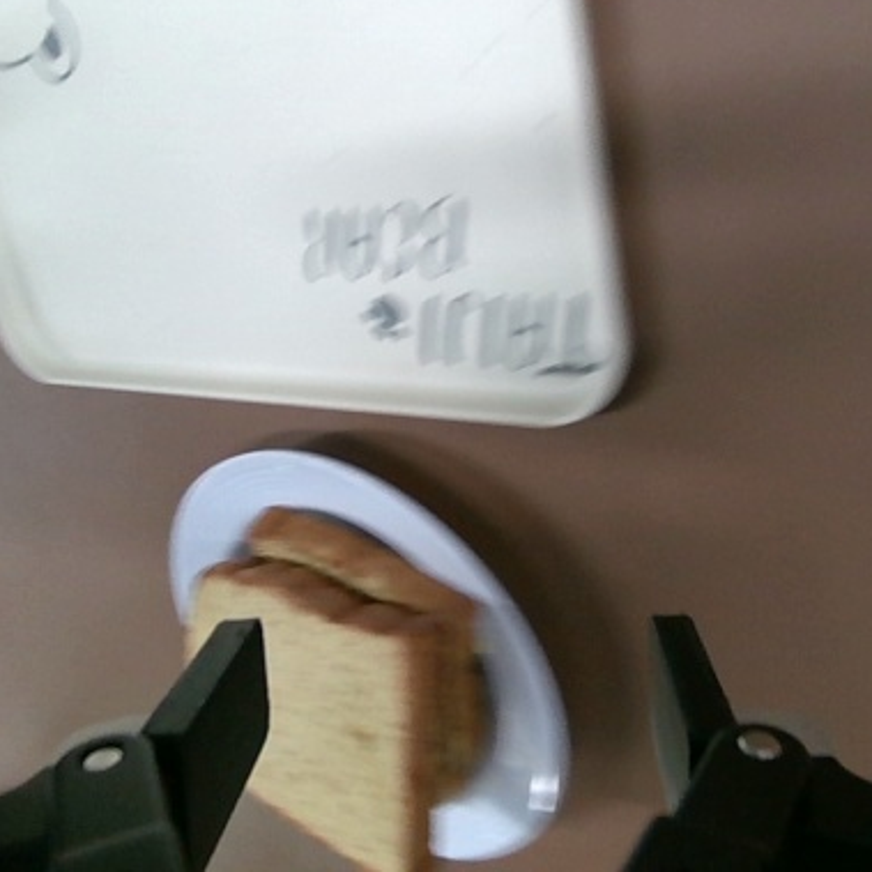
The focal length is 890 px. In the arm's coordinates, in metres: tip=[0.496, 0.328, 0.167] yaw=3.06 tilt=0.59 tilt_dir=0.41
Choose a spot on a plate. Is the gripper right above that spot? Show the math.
Plate: at (507, 804)
Going straight down, the gripper lands at: (732, 337)
Error right in the image ≈ -0.071 m
Error up in the image ≈ -0.225 m
Image right, in the arm's axes = (cos(yaw), sin(yaw)) = (cos(3.06), sin(3.06)) = (-0.997, 0.082)
Image up, in the arm's axes = (-sin(yaw), cos(yaw)) = (-0.082, -0.997)
Move = error right · image right + error up · image up = -0.071 · (-0.997, 0.082) + (-0.225) · (-0.082, -0.997) = (0.089, 0.219) m
Goal = tip + move = (0.496, 0.328) + (0.089, 0.219) = (0.585, 0.547) m
Length of the move = √(0.089² + 0.219²) = 0.236 m
Lined up (within 0.02 m)? 0.236 ≥ 0.02, so no
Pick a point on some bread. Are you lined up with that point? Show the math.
Bread: at (343, 767)
Going straight down, the gripper lands at: (732, 337)
Error right in the image ≈ -0.125 m
Error up in the image ≈ -0.191 m
Image right, in the arm's axes = (cos(yaw), sin(yaw)) = (cos(3.06), sin(3.06)) = (-0.997, 0.082)
Image up, in the arm's axes = (-sin(yaw), cos(yaw)) = (-0.082, -0.997)
Move = error right · image right + error up · image up = -0.125 · (-0.997, 0.082) + (-0.191) · (-0.082, -0.997) = (0.140, 0.180) m
Goal = tip + move = (0.496, 0.328) + (0.140, 0.180) = (0.636, 0.508) m
Length of the move = √(0.140² + 0.180²) = 0.228 m
Lined up (within 0.02 m)? 0.228 ≥ 0.02, so no
